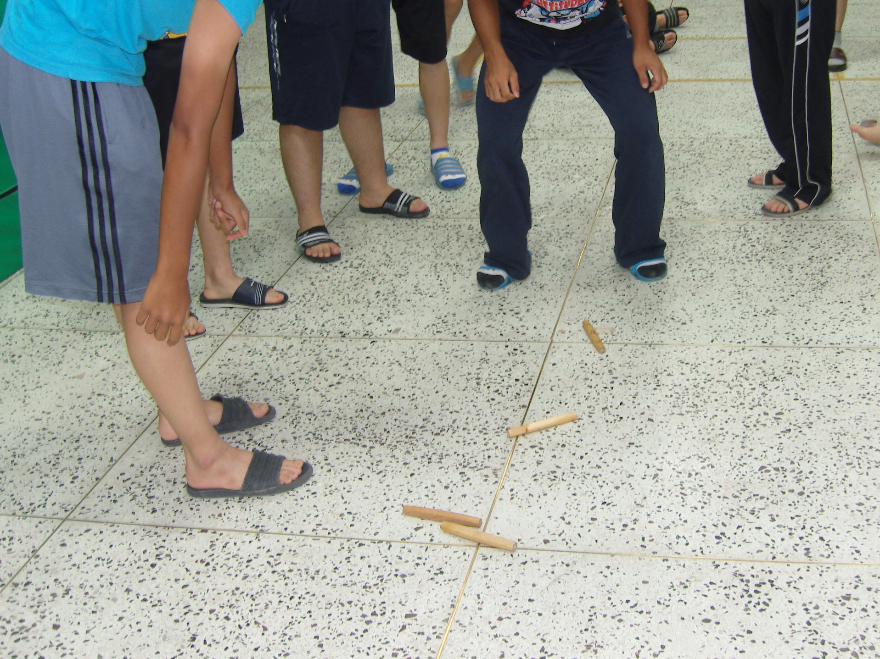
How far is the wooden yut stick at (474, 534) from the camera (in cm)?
196.0
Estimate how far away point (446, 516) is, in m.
2.031
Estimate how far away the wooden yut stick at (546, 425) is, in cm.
230.9
